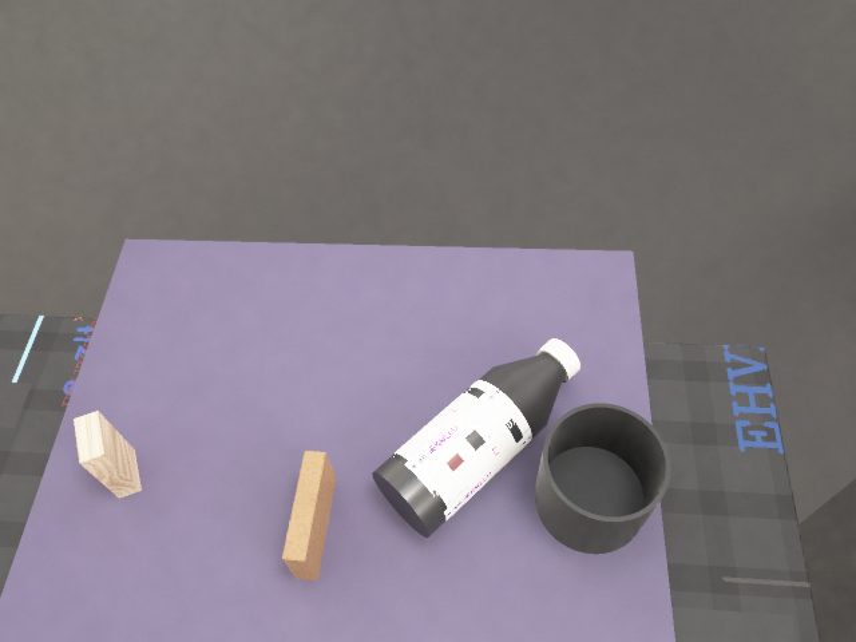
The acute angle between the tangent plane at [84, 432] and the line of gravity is 90°.
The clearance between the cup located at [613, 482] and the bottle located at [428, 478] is 1.3 cm.
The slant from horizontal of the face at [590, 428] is 90°.
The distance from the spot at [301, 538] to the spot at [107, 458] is 13.6 cm.
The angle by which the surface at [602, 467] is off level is 0°.
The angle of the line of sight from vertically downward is 32°.
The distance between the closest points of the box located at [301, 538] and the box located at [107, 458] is 12.1 cm.
